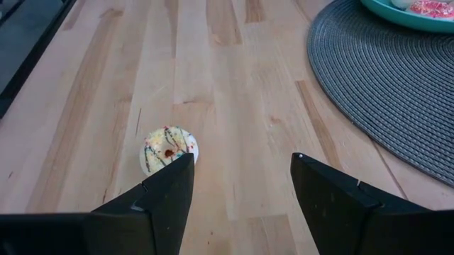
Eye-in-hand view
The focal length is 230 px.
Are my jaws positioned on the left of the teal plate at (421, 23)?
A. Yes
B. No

A. Yes

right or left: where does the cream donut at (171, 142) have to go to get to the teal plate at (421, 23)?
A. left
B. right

B. right

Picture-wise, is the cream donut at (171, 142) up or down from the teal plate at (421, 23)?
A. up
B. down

B. down

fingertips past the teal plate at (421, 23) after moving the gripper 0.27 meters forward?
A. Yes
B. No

A. Yes

